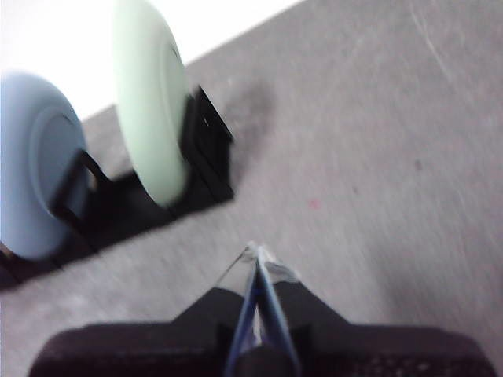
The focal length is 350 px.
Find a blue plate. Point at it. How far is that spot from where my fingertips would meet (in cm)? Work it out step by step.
Where the fingertips would meet: at (257, 255), depth: about 13.4 cm
Blue plate: at (35, 165), depth: about 35.0 cm
Ahead = object depth - fingertip depth = 35.0 - 13.4 = 21.6 cm
Right of the fingertips: about -21.8 cm
Down from the fingertips: about -4.8 cm
Straight-line distance = sqrt(ahead^2 + right^2 + down^2) = sqrt(21.6^2 + (-21.8)^2 + (-4.8)^2) = 31.1 cm
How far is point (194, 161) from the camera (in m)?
0.338
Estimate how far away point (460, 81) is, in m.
0.336
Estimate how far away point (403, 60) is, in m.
0.403
